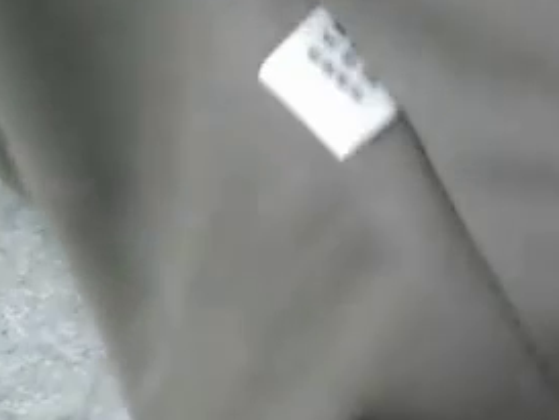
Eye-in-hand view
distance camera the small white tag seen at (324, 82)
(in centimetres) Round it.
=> 15
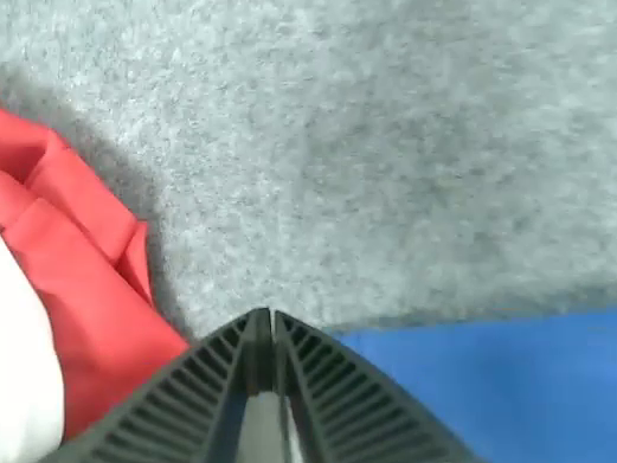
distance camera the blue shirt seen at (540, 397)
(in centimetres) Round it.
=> 19
